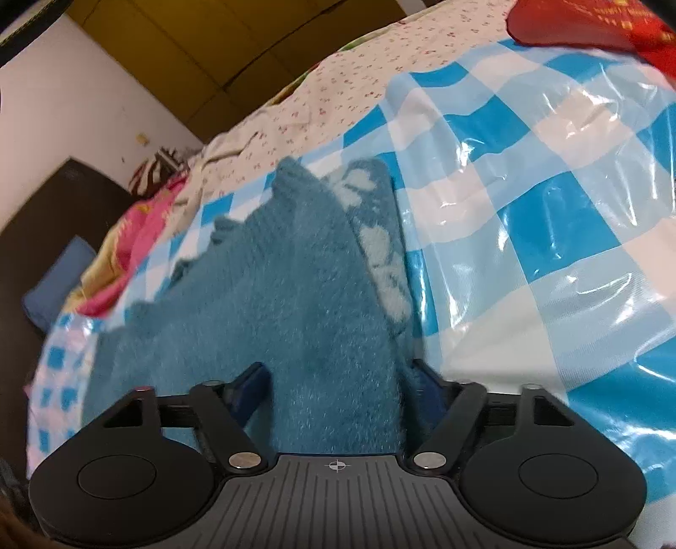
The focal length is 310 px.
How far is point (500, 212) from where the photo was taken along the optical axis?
0.16m

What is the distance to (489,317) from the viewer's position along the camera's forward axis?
0.438ft

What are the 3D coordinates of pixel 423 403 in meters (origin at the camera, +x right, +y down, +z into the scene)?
(0.030, 0.039, 0.103)

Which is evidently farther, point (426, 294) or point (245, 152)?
point (245, 152)

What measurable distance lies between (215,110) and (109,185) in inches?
40.85

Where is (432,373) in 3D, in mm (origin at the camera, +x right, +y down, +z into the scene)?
(33, 29, 106)

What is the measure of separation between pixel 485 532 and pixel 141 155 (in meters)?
2.06

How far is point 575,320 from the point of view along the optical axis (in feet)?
0.34

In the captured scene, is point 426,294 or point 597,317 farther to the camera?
point 426,294

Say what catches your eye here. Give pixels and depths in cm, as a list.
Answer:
- pink fabric (126, 254): 71.5 cm

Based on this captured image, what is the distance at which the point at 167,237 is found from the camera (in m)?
0.48

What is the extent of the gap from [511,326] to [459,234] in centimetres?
6.6

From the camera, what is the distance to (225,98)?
5.707 ft

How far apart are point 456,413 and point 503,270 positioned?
0.307 ft

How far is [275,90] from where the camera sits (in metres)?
1.72

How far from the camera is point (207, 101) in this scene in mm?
1742

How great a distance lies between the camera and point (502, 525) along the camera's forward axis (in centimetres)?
3.6

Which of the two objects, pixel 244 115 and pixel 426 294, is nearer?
pixel 426 294
